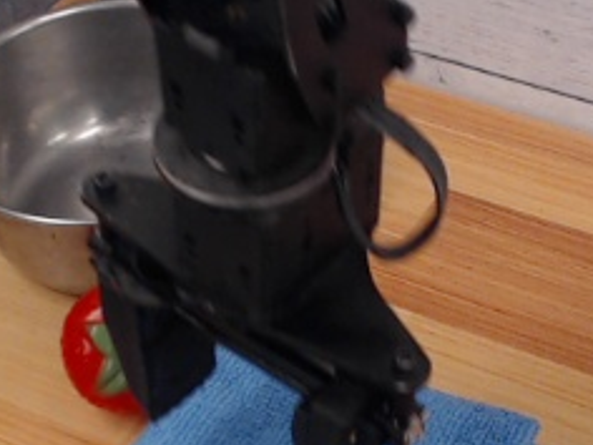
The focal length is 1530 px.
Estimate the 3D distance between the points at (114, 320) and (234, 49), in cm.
11.5
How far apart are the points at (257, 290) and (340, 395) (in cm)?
3.4
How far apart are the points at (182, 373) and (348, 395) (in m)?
0.075
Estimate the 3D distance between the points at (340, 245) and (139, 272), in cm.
5.4
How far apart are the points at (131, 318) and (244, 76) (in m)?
0.103
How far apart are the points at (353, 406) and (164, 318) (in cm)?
6.5
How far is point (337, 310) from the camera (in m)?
0.360
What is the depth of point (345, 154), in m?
0.346
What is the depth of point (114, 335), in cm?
39.7
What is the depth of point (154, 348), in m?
0.399
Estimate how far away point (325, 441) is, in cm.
36.6
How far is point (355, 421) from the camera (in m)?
0.362
